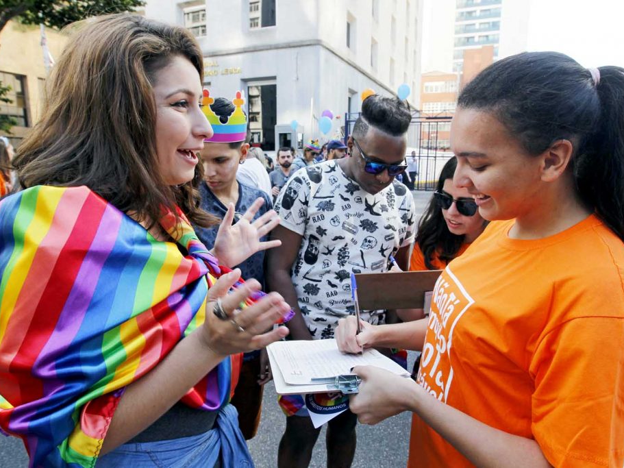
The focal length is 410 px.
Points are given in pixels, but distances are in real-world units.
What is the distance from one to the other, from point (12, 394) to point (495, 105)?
1214 mm

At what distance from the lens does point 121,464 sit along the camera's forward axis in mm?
980

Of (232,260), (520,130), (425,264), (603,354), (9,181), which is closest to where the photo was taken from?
(603,354)

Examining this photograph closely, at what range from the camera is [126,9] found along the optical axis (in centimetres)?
928

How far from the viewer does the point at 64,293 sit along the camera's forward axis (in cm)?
79

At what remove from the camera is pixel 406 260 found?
237 cm

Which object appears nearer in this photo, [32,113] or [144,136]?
[144,136]

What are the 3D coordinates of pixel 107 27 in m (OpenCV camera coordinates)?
(-0.52, -0.52, 1.03)

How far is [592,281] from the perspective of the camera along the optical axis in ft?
2.75

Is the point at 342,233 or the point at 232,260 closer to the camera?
the point at 232,260

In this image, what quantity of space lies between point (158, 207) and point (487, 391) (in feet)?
3.05

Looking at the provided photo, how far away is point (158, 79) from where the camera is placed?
1.05 metres

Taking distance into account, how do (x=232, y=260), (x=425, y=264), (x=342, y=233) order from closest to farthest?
(x=232, y=260) < (x=342, y=233) < (x=425, y=264)

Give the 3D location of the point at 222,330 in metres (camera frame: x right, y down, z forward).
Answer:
(-0.18, 0.20, 0.84)

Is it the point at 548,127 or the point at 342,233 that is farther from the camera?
the point at 342,233

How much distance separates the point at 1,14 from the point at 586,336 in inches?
556

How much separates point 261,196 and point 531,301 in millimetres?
1685

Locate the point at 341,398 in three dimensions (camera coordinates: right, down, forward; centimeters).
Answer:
(10, 56, 139)

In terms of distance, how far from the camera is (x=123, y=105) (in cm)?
97

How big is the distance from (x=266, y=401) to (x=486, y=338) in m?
2.41

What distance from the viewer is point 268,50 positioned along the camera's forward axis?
18.2 m

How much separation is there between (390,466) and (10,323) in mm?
2238

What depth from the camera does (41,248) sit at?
79 centimetres
